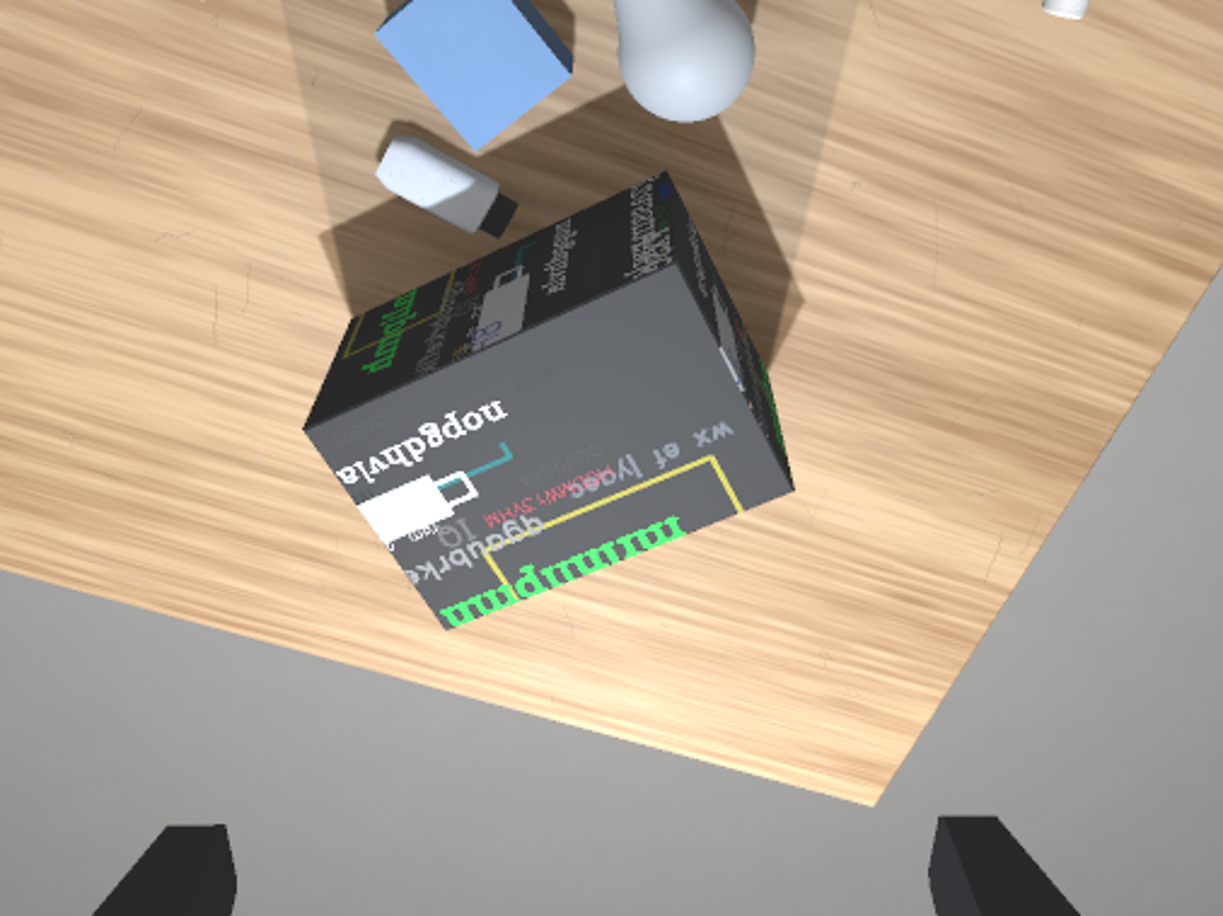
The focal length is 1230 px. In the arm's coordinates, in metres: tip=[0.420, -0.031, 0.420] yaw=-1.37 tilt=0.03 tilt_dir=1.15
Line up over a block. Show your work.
Block: pixel (477, 47)
Where the gripper would land: (606, 90)
Offset right in the picture ≈ -0.041 m
Offset up in the picture ≈ 0.021 m
Picture right, in the arm's axes = (cos(yaw), sin(yaw)) = (cos(-1.37), sin(-1.37)) = (0.199, -0.980)
Picture up, in the arm's axes = (-sin(yaw), cos(yaw)) = (0.980, 0.199)
Move = offset right × picture right + offset up × picture up = -0.041 × (0.199, -0.980) + 0.021 × (0.980, 0.199) = (0.012, 0.044) m
New position = tip + move = (0.420, -0.031) + (0.012, 0.044) = (0.432, 0.013) m
Length of the move = √(0.012² + 0.044²) = 0.046 m
Lined up before moving (within 0.02 m)? 0.046 ≥ 0.02, so no
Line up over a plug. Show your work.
Plug: pixel (445, 187)
Where the gripper would land: (606, 90)
Offset right in the picture ≈ -0.055 m
Offset up in the picture ≈ -0.032 m
Picture right, in the arm's axes = (cos(yaw), sin(yaw)) = (cos(-1.37), sin(-1.37)) = (0.199, -0.980)
Picture up, in the arm's axes = (-sin(yaw), cos(yaw)) = (0.980, 0.199)
Move = offset right × picture right + offset up × picture up = -0.055 × (0.199, -0.980) + (-0.032) × (0.980, 0.199) = (-0.042, 0.048) m
New position = tip + move = (0.420, -0.031) + (-0.042, 0.048) = (0.378, 0.017) m
Length of the move = √((-0.042)² + 0.048²) = 0.064 m
Lined up before moving (within 0.02 m)? 0.064 ≥ 0.02, so no
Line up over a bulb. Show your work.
Bulb: pixel (668, 10)
Where the gripper would land: (606, 90)
Offset right in the picture ≈ 0.019 m
Offset up in the picture ≈ 0.035 m
Picture right, in the arm's axes = (cos(yaw), sin(yaw)) = (cos(-1.37), sin(-1.37)) = (0.199, -0.980)
Picture up, in the arm's axes = (-sin(yaw), cos(yaw)) = (0.980, 0.199)
Move = offset right × picture right + offset up × picture up = 0.019 × (0.199, -0.980) + 0.035 × (0.980, 0.199) = (0.038, -0.012) m
New position = tip + move = (0.420, -0.031) + (0.038, -0.012) = (0.458, -0.043) m
Length of the move = √(0.038² + (-0.012)²) = 0.040 m
Lined up before moving (within 0.02 m)? 0.040 ≥ 0.02, so no
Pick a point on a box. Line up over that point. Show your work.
Box: pixel (552, 407)
Where the gripper would land: (606, 90)
Offset right in the picture ≈ -0.016 m
Offset up in the picture ≈ -0.079 m
Picture right, in the arm's axes = (cos(yaw), sin(yaw)) = (cos(-1.37), sin(-1.37)) = (0.199, -0.980)
Picture up, in the arm's axes = (-sin(yaw), cos(yaw)) = (0.980, 0.199)
Move = offset right × picture right + offset up × picture up = -0.016 × (0.199, -0.980) + (-0.079) × (0.980, 0.199) = (-0.081, 0.000) m
New position = tip + move = (0.420, -0.031) + (-0.081, 0.000) = (0.339, -0.031) m
Length of the move = √((-0.081)² + 0.000²) = 0.081 m
Lined up before moving (within 0.02 m)? 0.081 ≥ 0.02, so no
